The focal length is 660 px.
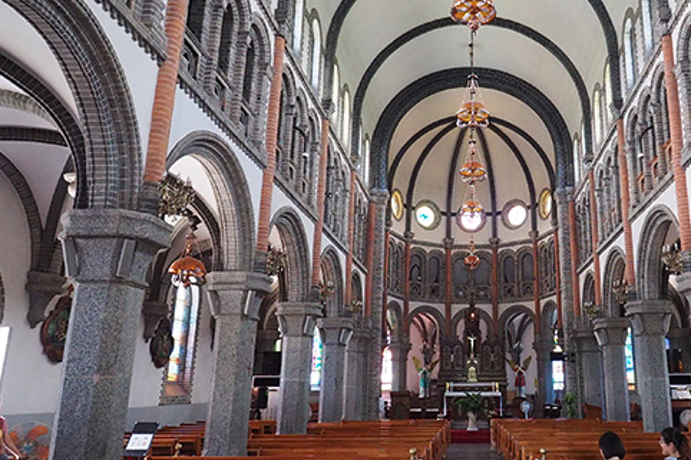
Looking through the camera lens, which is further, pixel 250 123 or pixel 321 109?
pixel 321 109

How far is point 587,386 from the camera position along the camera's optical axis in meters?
22.5

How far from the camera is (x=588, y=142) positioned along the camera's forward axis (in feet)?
74.7

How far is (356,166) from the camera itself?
24.9m

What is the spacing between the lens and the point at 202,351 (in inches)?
817

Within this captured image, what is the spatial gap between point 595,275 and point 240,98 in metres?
13.5

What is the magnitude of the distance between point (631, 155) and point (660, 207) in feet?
12.0

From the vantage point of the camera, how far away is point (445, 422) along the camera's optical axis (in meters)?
17.6

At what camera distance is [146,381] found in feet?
59.4

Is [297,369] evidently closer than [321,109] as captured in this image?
Yes

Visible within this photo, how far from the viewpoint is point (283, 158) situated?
15607 millimetres

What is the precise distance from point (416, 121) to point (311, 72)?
1339 centimetres

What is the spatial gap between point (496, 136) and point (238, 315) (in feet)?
81.8

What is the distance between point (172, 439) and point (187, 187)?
7367 mm

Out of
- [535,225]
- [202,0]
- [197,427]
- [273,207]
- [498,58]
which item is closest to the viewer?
[202,0]

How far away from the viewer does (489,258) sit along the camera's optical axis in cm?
3410

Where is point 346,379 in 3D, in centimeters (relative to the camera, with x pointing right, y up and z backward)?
(19, -485, -2235)

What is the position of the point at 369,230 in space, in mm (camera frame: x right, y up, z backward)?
(1112, 28, -26913)

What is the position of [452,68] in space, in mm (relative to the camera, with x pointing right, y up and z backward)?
(4739, 7080, -28293)

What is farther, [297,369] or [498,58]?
[498,58]

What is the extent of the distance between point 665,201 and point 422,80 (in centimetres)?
1632

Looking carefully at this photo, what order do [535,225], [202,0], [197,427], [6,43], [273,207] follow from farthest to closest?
[535,225]
[197,427]
[273,207]
[202,0]
[6,43]

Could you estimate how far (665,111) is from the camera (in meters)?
14.1
